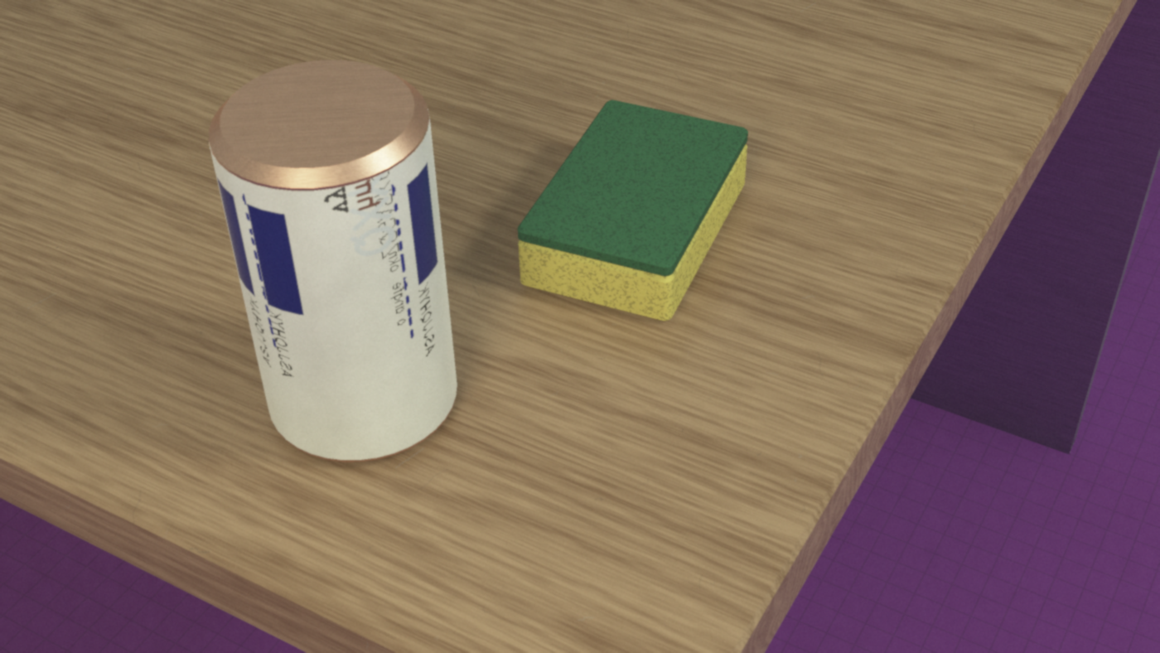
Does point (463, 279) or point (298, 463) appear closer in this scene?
point (298, 463)

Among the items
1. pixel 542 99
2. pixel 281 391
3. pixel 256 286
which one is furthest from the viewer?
pixel 542 99

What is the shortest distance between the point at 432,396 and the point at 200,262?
142 millimetres

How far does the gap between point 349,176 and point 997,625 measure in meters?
0.905

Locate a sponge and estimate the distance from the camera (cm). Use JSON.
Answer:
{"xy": [634, 209], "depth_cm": 55.8}

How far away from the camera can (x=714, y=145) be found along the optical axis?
0.588 m

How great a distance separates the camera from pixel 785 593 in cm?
47.4

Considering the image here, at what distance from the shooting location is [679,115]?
604mm

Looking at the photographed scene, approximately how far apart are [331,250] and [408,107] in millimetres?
49

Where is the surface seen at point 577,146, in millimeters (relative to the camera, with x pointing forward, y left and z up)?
(589, 1, 72)

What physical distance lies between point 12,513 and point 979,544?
83.3 centimetres

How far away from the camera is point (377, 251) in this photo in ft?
1.452

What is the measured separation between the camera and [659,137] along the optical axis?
1.943ft

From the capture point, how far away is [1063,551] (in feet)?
4.065

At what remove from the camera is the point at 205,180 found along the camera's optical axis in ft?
2.050

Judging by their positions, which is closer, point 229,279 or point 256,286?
point 256,286

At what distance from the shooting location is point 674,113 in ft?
1.984

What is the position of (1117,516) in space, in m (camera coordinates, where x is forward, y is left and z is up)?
(1.266, -0.460, -0.163)
